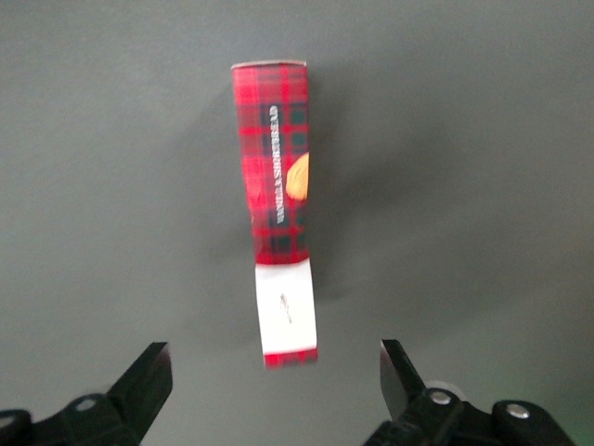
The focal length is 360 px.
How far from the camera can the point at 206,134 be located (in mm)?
299

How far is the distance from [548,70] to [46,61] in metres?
0.404

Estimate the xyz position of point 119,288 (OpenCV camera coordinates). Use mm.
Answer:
(-174, 58, 346)

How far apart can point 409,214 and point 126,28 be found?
0.281 metres

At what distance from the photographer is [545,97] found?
314 millimetres

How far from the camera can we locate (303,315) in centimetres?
25.6

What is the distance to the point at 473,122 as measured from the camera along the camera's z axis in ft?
1.038

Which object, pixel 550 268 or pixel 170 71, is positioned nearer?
pixel 170 71

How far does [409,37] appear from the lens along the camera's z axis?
0.285 meters

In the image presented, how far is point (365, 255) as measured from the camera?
0.358 metres

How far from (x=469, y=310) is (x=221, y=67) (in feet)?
1.150

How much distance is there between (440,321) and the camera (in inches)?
15.68

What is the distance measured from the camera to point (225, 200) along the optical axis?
0.323m

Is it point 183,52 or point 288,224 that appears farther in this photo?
point 183,52

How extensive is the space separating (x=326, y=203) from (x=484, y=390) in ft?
1.078

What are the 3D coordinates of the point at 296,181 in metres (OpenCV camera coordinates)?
(-0.002, -0.028, 0.219)

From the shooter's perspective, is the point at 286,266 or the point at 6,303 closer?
the point at 286,266

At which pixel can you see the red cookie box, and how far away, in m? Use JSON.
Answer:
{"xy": [278, 195], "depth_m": 0.219}
